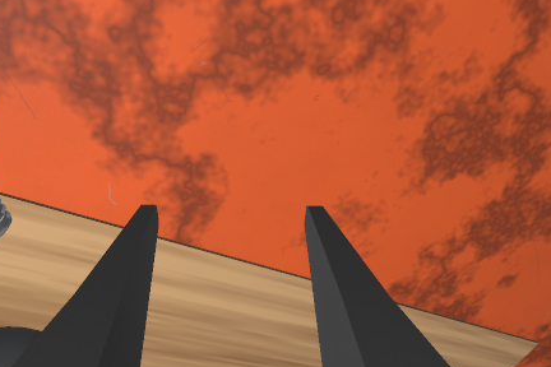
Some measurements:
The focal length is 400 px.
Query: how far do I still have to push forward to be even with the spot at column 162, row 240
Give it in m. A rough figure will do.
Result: 0.04 metres
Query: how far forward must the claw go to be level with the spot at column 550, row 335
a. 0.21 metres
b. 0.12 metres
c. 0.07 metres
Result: c
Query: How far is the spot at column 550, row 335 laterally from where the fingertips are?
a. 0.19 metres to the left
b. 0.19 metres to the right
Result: b
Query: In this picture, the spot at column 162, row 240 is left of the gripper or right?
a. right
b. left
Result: b
